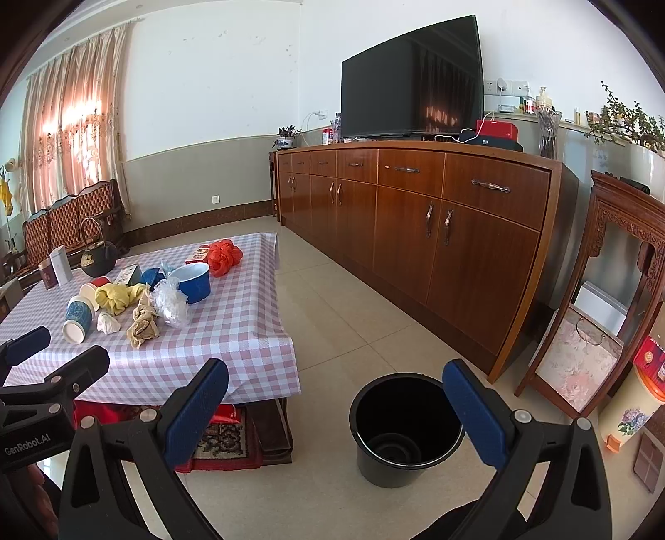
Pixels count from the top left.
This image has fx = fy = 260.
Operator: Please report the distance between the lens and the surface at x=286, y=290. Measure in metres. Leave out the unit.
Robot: 1.380
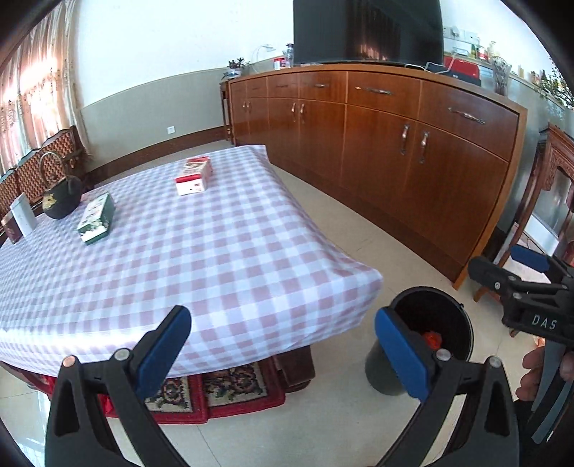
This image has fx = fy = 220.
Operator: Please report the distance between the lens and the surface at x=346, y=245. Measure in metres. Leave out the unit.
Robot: 0.938
